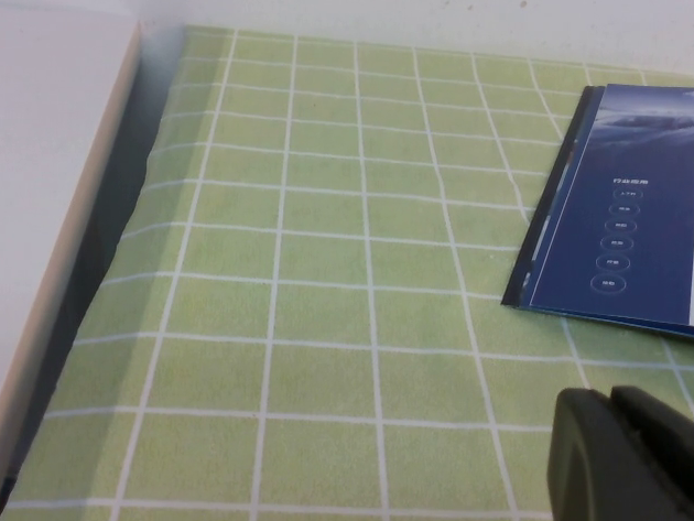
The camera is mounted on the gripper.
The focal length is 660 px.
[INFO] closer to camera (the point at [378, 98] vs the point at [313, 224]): the point at [313, 224]
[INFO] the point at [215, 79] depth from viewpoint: 494 millimetres
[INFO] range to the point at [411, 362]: 312 millimetres
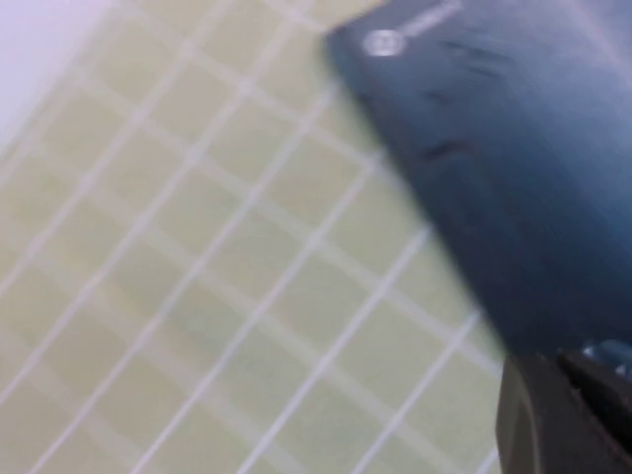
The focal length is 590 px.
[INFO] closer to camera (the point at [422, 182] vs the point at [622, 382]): the point at [622, 382]
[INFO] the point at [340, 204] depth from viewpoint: 320 millimetres
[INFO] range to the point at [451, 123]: 319 millimetres
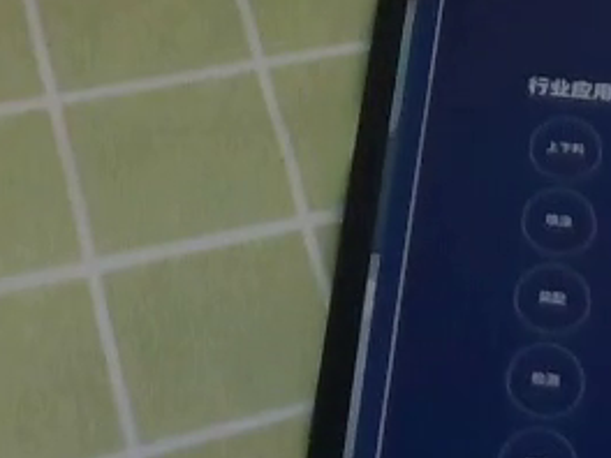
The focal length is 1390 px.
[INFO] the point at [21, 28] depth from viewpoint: 351 millimetres
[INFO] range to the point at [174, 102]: 350 millimetres
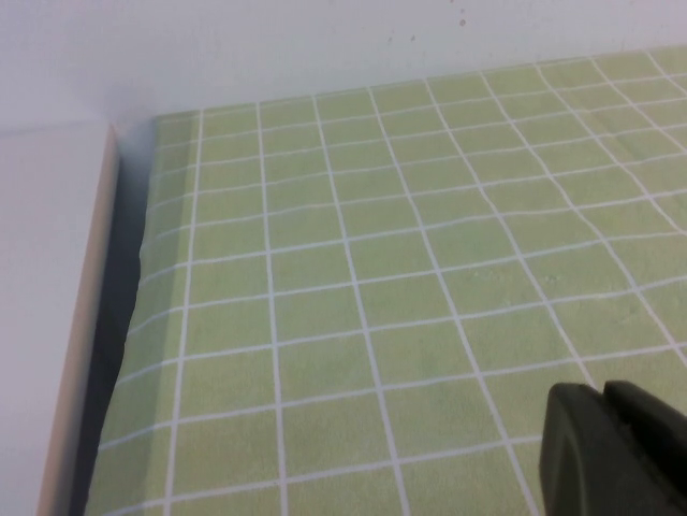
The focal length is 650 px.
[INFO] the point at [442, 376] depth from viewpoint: 324 millimetres
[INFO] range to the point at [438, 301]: 366 millimetres
